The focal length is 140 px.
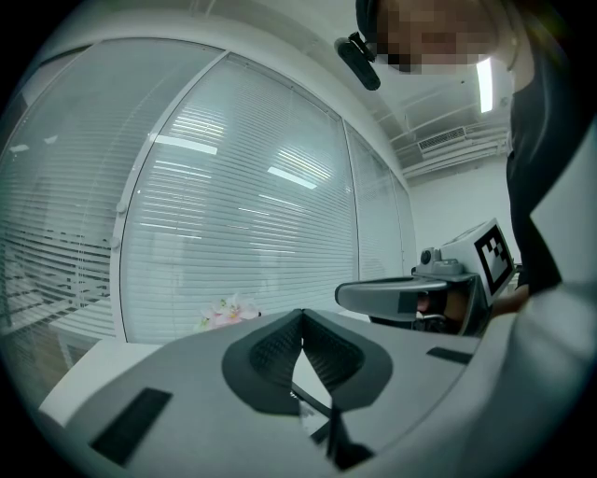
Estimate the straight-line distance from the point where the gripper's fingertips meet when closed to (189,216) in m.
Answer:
0.431

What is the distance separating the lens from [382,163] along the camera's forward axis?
1353 mm

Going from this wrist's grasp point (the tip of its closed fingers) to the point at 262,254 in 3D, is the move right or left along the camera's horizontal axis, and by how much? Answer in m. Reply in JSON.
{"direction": "left", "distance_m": 0.139}

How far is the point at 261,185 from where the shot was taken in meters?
0.493

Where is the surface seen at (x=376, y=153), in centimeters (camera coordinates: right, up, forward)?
(79.8, 89.4, 122.3)

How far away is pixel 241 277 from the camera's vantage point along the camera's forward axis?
1.419 feet

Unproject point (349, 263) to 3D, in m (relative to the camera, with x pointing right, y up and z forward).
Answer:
(0.286, -0.141, 0.778)

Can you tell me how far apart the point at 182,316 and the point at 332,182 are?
34.34 inches

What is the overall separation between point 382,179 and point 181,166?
1.581 meters

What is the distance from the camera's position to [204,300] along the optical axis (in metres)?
0.356

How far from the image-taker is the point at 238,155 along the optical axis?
0.440 meters

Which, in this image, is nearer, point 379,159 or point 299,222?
point 299,222

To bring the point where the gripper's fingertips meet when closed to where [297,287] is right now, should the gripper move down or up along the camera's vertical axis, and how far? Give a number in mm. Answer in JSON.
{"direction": "down", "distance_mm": 142}

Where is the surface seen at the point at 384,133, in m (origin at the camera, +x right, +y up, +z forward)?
(1.323, 1.641, 1.682)

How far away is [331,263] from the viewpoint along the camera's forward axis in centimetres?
68.8

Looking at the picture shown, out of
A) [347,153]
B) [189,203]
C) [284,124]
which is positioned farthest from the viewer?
[347,153]

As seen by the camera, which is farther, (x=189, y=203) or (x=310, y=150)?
(x=310, y=150)

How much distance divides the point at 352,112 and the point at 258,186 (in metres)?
1.429

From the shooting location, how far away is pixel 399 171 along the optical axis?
1.817 meters

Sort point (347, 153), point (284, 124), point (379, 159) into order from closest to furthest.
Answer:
1. point (284, 124)
2. point (347, 153)
3. point (379, 159)

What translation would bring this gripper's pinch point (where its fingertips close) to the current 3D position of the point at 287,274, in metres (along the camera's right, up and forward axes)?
(-0.054, -0.082, 0.428)

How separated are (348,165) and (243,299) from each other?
983mm

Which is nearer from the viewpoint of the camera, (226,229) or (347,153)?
(226,229)

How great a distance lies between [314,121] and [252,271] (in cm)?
90.5

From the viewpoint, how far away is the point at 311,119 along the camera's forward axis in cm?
69.4

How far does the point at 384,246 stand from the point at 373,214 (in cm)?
31.0

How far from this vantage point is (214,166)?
39.0 cm
